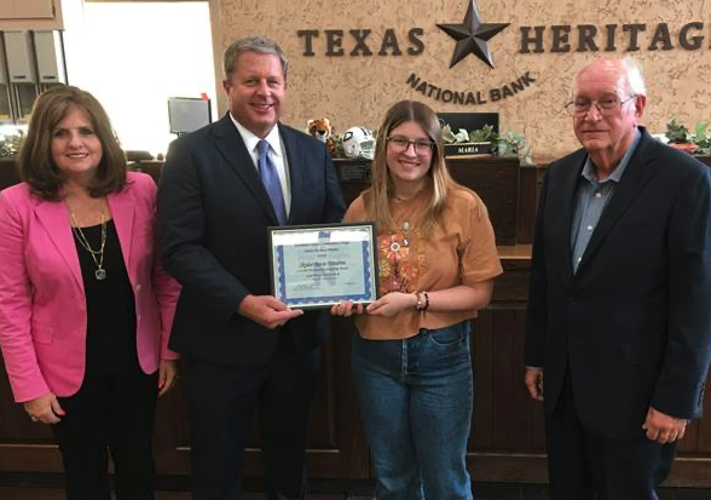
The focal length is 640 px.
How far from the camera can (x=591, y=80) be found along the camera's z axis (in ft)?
4.49

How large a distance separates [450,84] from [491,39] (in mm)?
317

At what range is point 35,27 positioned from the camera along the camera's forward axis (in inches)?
145

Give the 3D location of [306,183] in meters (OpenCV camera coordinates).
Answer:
(-0.13, -0.17, 1.68)

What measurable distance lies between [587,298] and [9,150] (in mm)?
2055

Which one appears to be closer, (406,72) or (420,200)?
(420,200)

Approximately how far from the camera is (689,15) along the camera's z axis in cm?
335

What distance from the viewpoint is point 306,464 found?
235 cm

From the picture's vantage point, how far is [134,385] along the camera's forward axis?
67.2 inches

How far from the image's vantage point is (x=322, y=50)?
358 centimetres

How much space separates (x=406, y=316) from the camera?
159 centimetres

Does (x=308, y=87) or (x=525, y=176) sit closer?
(x=525, y=176)

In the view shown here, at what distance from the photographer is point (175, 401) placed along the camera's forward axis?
2316mm

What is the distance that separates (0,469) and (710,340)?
243cm

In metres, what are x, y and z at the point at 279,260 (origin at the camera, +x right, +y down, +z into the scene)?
(-0.18, 0.03, 1.58)

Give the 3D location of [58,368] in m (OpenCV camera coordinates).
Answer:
(-0.75, 0.30, 1.64)

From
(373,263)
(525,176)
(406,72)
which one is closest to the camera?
(373,263)

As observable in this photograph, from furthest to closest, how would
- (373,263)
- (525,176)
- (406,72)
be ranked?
(406,72)
(525,176)
(373,263)

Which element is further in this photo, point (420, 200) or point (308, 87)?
point (308, 87)

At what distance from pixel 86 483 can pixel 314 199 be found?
98cm

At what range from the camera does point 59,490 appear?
2436mm

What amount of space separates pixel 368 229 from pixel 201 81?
9.14 ft

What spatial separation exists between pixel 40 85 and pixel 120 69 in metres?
0.50
